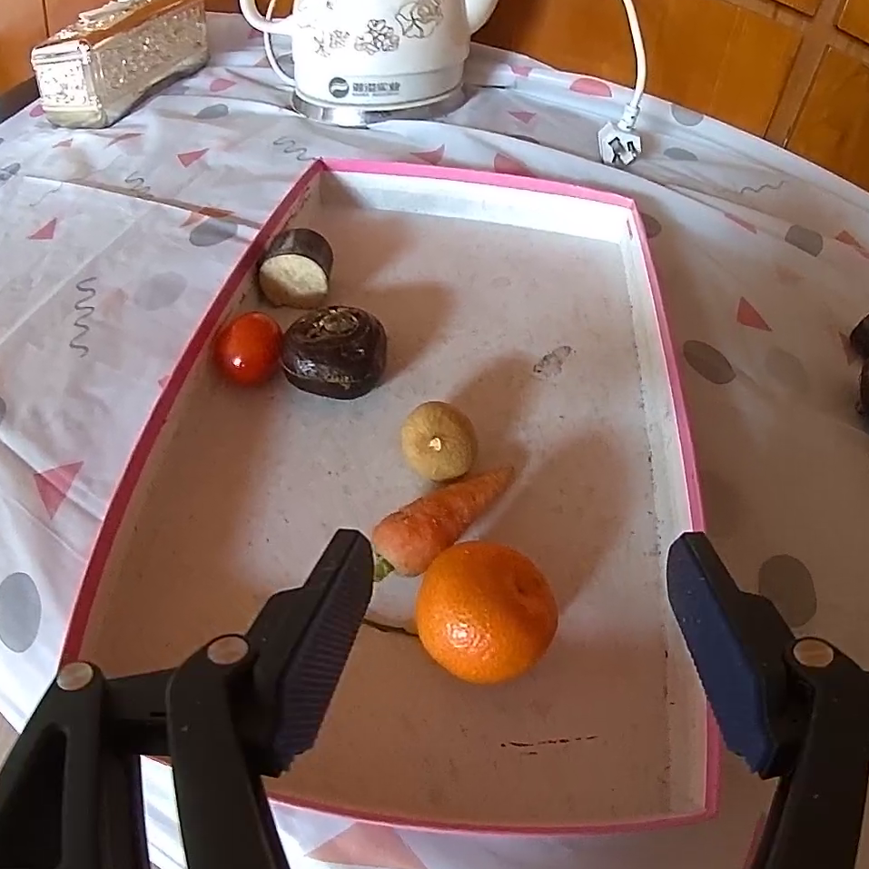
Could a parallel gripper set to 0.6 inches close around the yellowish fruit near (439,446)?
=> no
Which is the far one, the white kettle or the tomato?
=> the white kettle
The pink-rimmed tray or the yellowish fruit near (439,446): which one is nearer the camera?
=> the yellowish fruit
